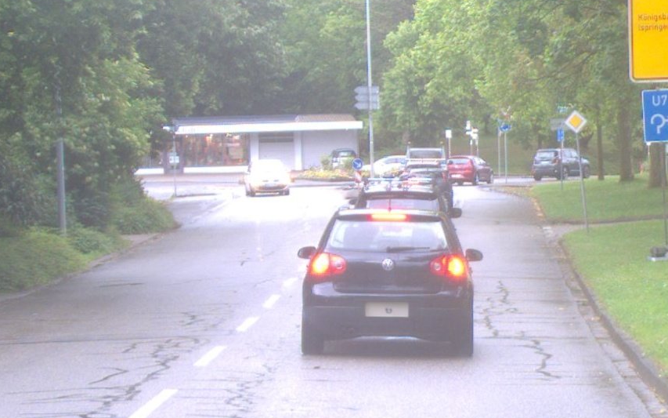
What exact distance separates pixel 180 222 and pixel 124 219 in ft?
43.9

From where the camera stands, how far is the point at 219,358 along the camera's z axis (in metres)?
25.4

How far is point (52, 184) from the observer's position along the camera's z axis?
5707cm

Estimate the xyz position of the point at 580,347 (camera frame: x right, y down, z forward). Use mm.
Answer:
(2530, 1413, 27472)

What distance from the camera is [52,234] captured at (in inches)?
2056

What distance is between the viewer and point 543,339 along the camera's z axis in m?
28.9

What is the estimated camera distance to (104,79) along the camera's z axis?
5445 centimetres

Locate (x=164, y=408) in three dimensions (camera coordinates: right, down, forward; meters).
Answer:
(-1.26, 1.46, 19.88)

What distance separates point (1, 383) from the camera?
23.1 m

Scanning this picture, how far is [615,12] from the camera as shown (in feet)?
184

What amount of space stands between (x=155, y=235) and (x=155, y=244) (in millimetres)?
3758

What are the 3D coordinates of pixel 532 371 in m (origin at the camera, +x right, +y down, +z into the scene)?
(1.78, 1.45, 24.10)

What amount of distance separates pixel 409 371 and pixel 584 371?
164cm

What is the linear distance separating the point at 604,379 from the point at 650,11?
104 ft

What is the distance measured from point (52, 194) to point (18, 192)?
2.60ft

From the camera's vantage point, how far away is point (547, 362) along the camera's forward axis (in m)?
25.3

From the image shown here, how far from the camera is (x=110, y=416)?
1925cm
